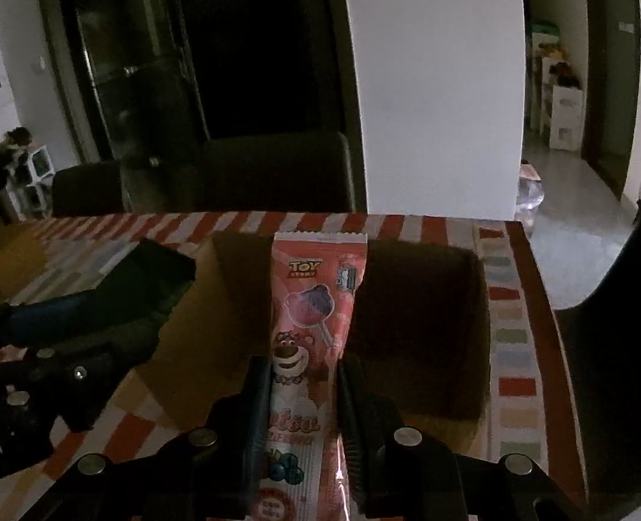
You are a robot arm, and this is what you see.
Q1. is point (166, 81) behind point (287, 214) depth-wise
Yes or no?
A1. yes

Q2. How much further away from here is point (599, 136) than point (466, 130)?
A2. Estimated 119.7 cm.

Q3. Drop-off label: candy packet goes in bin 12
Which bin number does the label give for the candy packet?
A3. Bin 12

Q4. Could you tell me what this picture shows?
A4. A robot gripper holds up a pink Toy Story candy packet in front of an open cardboard box on a table with a colourful patterned cloth, in a dim room.

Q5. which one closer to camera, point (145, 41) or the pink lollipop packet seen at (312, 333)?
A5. The pink lollipop packet seen at (312, 333), I think.

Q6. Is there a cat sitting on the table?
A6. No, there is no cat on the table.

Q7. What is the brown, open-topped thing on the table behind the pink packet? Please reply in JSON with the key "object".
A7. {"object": "cardboard box"}

